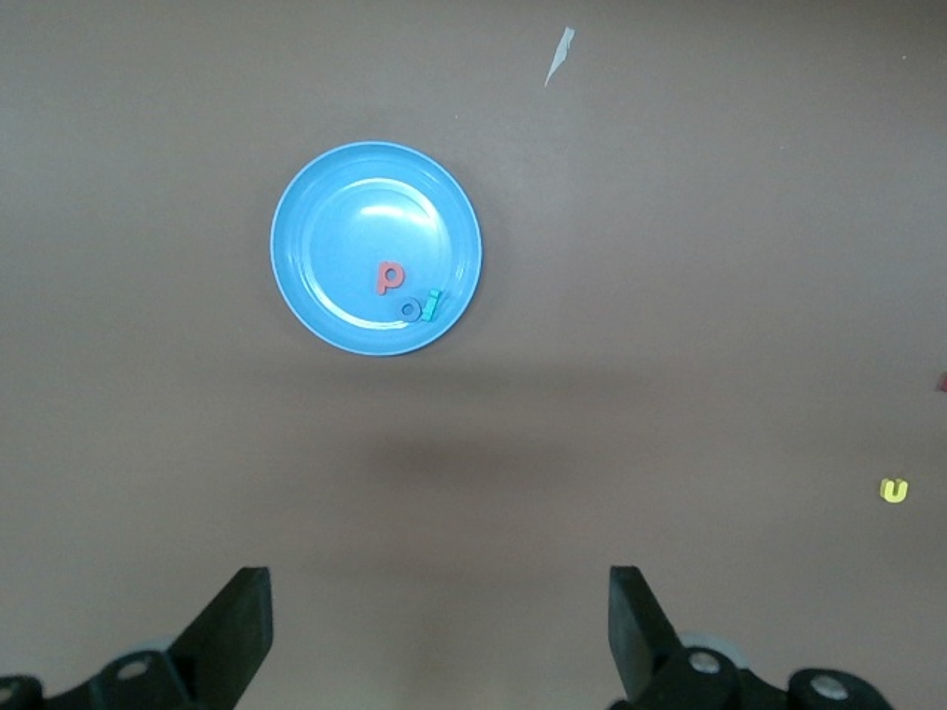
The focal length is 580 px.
Does the blue plate measure less than 8.3 centimetres from side to side? Answer: No
Quick one: depth of the blue plate? Answer: 55.5 centimetres
